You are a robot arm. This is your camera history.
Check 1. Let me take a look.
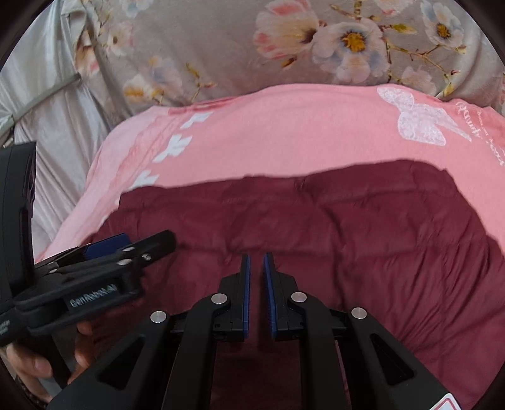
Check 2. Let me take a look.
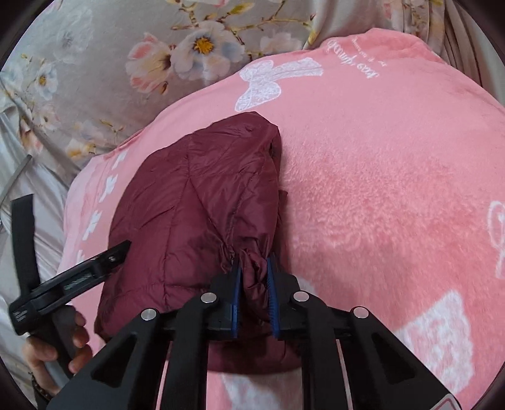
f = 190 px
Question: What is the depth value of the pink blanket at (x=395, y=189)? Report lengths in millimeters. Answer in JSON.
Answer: {"value_mm": 141}

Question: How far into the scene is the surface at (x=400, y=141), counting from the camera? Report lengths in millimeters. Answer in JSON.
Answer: {"value_mm": 163}

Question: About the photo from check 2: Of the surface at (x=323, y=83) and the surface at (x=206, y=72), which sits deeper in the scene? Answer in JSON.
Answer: {"value": "surface at (x=206, y=72)"}

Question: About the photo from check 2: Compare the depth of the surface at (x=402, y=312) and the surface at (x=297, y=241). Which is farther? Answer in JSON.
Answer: {"value": "surface at (x=297, y=241)"}

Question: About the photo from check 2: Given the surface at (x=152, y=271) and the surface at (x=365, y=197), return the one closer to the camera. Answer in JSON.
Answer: {"value": "surface at (x=152, y=271)"}

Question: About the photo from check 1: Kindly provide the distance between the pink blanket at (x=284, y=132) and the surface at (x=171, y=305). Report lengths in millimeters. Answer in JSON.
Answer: {"value_mm": 336}

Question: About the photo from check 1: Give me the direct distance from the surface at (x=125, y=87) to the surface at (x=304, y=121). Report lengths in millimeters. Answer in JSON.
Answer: {"value_mm": 679}

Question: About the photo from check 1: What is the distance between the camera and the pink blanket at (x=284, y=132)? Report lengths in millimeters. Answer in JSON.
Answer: {"value_mm": 348}

